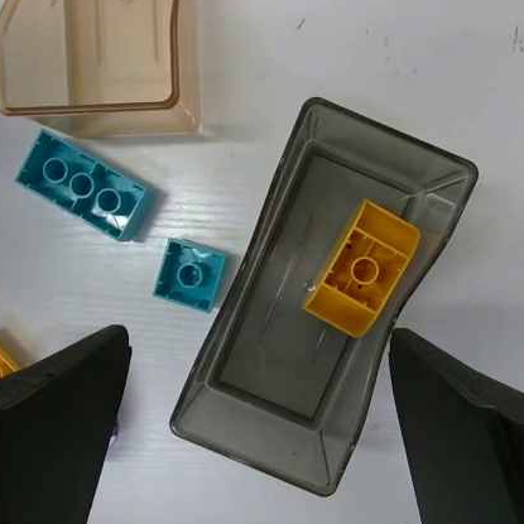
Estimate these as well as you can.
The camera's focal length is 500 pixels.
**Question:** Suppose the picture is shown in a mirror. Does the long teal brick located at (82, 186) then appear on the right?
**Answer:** yes

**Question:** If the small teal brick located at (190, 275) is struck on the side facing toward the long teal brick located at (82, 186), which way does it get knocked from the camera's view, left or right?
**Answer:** right

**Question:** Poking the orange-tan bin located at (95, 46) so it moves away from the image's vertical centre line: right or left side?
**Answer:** right

